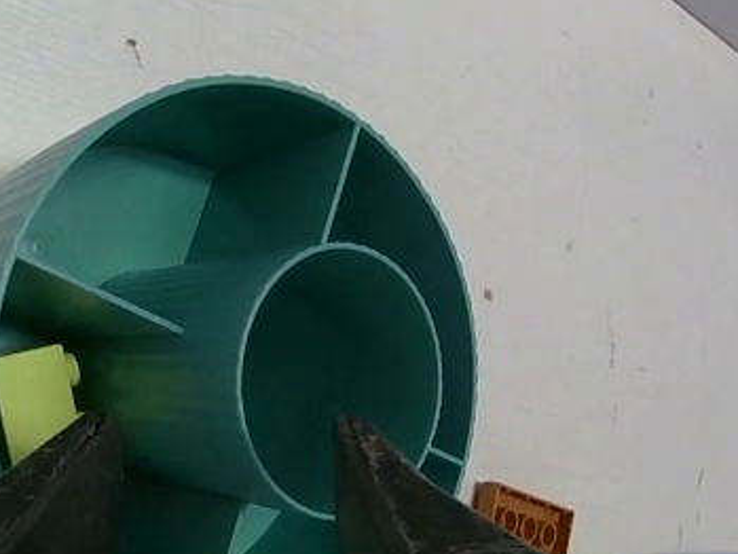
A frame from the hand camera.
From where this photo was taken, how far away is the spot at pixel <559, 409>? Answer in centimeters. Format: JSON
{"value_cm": 44.7}
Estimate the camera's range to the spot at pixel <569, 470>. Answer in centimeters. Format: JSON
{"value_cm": 45.0}
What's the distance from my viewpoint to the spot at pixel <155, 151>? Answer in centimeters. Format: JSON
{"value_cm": 25.8}
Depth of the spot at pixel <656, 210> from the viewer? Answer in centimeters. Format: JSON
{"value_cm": 52.9}
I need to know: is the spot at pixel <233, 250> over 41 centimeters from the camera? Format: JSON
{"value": false}
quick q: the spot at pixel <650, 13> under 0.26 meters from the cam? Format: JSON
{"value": false}
